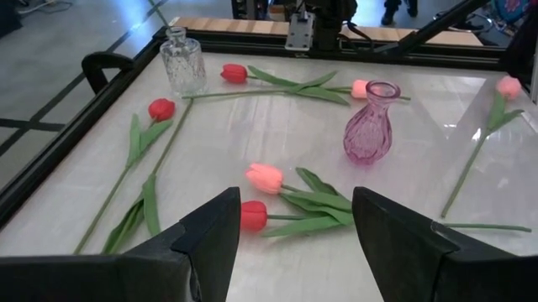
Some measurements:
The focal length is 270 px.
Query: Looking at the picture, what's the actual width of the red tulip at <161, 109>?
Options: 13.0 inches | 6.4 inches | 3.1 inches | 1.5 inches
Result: 1.5 inches
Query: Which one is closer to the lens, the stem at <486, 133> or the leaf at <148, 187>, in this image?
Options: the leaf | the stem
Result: the leaf
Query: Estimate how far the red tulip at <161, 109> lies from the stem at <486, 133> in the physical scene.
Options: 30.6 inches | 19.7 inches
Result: 19.7 inches
